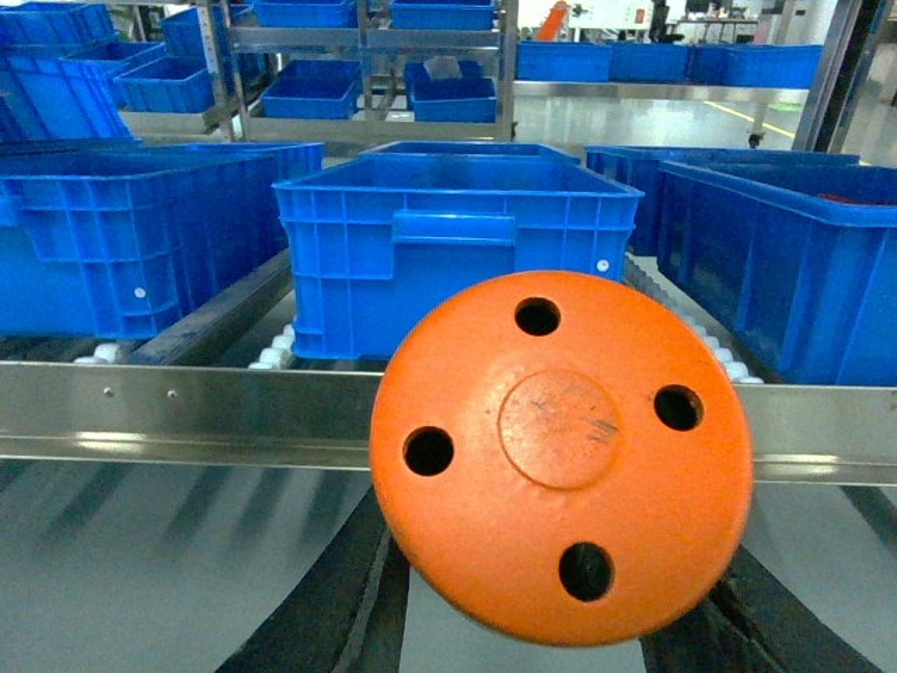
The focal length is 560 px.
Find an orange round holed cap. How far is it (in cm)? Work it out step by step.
Pixel: (562, 440)
Edge pixels: (370, 458), (750, 458)
Size in the image = 750 − 370 = 380 px
Physical size ≈ 4.6 cm
Distance from the camera = focal length × physical size ÷ size in the image = 560 × 4.6 ÷ 380 = 6.8 cm
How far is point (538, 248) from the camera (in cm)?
47.5
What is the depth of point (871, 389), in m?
0.47
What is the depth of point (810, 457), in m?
0.50
